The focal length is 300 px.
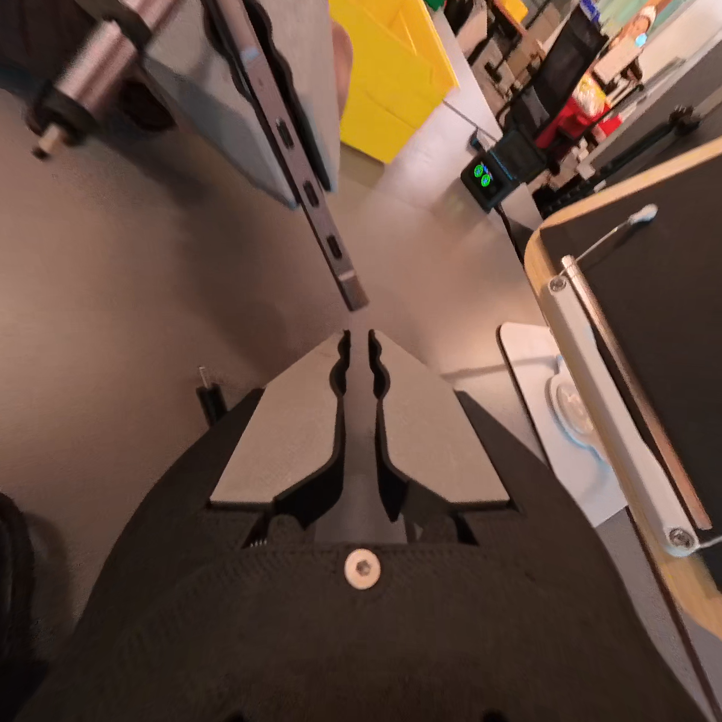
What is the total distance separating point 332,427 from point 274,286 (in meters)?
0.164

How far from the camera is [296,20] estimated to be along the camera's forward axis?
0.098m

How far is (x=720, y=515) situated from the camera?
0.640ft

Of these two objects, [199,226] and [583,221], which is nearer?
[199,226]

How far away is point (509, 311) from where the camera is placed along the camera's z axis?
39.2 centimetres

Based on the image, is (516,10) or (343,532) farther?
(516,10)

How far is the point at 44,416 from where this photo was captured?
0.130 metres

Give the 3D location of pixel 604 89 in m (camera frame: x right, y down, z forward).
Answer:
(2.765, -3.086, 3.440)

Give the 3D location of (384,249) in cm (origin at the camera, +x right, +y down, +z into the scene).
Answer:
(2.4, -11.2, 30.5)

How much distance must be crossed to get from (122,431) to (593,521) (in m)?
0.394

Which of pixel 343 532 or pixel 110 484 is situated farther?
pixel 343 532

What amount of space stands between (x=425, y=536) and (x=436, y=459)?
0.062 ft

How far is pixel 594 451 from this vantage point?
34.9 centimetres

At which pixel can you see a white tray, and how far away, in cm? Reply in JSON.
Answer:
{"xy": [547, 410], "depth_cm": 33.5}

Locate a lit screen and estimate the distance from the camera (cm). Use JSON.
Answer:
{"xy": [488, 180], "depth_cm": 45.6}

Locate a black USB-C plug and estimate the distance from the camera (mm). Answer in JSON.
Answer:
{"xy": [209, 394], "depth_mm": 149}

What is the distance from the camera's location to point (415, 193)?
0.385m

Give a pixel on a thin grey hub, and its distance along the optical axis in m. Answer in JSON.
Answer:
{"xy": [324, 230], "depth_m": 0.101}

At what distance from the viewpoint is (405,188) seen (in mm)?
376

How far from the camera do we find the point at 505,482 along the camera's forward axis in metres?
0.068

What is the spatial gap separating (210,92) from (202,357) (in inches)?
4.80
